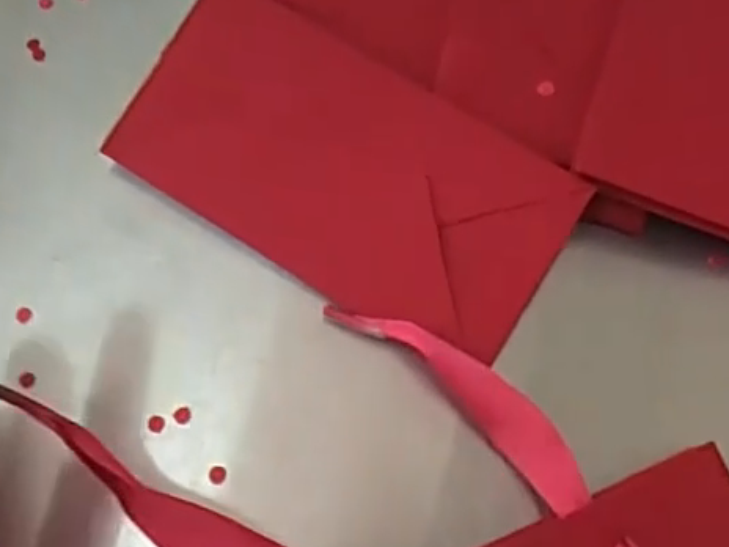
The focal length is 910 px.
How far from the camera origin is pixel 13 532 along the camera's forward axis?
1.061ft

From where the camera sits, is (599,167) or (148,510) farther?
(599,167)

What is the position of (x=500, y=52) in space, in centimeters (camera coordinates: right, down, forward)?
(4.3, -7.0, 28.9)

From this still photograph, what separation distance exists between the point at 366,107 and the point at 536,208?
0.06 m

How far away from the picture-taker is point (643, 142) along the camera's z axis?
0.910 ft

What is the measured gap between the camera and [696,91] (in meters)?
0.28

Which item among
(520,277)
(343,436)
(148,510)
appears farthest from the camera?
(343,436)

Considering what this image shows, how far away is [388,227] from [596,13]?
0.10m

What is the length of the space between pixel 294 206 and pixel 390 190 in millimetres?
30

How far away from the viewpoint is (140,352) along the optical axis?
347 mm

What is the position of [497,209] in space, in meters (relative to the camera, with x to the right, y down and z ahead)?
(0.040, -0.019, 0.275)

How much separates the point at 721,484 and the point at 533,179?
4.02 inches

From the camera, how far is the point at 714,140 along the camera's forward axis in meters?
0.28

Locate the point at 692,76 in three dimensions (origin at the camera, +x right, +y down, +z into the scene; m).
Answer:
(0.103, -0.062, 0.284)

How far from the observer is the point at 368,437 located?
1.321 feet

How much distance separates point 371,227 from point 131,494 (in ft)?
0.34

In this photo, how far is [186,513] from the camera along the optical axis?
0.25 m

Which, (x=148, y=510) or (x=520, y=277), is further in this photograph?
(x=520, y=277)

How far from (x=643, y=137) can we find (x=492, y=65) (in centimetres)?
5.2

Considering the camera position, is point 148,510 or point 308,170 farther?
point 308,170

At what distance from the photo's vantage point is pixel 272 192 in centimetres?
27.5

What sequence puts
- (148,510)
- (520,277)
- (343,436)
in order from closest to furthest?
(148,510)
(520,277)
(343,436)

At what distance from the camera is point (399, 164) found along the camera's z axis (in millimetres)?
278
